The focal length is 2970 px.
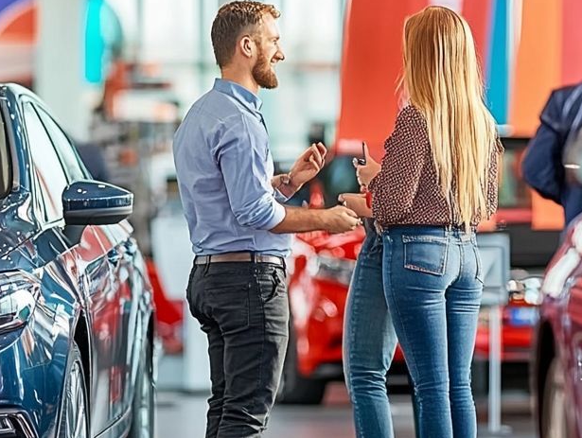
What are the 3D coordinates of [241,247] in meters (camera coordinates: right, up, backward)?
(-0.16, -0.09, -9.64)

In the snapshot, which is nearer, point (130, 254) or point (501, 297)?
point (130, 254)

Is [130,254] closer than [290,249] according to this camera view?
No

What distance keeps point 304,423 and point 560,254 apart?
9643 mm

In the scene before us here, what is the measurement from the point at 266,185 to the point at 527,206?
873cm

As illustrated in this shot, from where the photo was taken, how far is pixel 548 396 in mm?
7685

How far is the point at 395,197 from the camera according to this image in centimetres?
1006

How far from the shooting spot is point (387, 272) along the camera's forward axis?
10.1 m

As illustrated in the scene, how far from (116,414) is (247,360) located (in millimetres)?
1491

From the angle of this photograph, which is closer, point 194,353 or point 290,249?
point 290,249

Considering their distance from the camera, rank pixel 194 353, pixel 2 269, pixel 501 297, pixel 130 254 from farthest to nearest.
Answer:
pixel 194 353, pixel 501 297, pixel 130 254, pixel 2 269

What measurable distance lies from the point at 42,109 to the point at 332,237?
254 inches

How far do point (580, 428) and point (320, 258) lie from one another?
1077cm

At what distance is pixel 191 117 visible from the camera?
32.0 feet

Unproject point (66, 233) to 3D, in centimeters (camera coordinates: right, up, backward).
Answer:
(-77, -5, -1019)

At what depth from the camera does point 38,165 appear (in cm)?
1030

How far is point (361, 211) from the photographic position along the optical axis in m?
10.3

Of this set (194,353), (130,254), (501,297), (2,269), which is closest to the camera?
(2,269)

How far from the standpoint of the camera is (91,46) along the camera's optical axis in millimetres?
34441

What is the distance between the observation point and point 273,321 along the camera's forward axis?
31.7ft

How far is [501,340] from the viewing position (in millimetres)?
17374

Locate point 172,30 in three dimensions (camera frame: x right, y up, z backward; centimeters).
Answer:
(-203, 323, -5081)

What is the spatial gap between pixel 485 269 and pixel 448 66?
6042 mm
